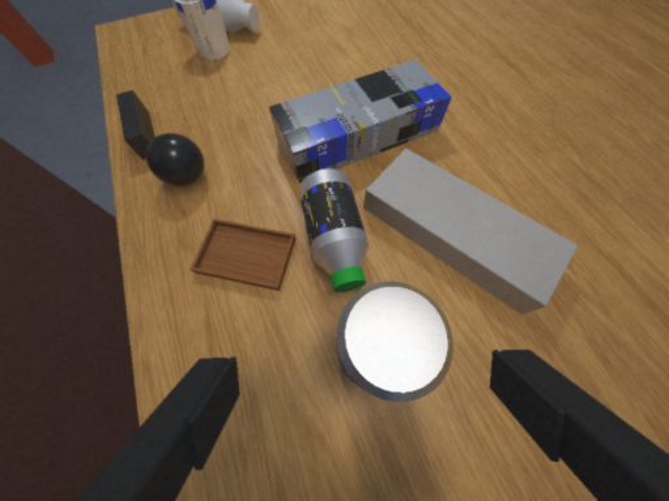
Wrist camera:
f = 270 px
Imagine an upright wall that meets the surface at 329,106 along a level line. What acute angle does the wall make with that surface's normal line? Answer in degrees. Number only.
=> 0
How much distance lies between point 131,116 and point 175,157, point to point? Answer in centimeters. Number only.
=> 11.3
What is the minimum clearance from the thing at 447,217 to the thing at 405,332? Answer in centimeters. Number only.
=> 9.3
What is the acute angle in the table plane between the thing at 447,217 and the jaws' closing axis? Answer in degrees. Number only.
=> 41
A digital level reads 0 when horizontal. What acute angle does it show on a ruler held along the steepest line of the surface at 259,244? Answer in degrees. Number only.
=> 0
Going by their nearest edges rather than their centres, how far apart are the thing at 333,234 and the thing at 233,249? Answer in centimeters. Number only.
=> 1.7
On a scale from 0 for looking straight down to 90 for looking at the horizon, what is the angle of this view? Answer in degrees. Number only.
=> 24
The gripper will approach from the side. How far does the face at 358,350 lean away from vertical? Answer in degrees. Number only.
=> 90
